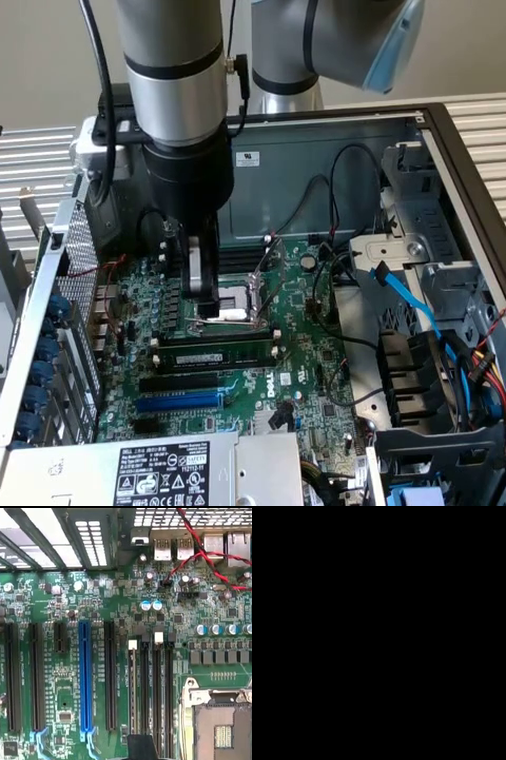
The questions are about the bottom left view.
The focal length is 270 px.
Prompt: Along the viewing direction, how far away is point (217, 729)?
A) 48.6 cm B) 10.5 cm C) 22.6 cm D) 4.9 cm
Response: C

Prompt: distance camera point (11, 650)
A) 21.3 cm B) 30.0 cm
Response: A

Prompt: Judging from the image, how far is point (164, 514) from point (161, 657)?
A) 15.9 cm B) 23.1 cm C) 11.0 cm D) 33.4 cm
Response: C

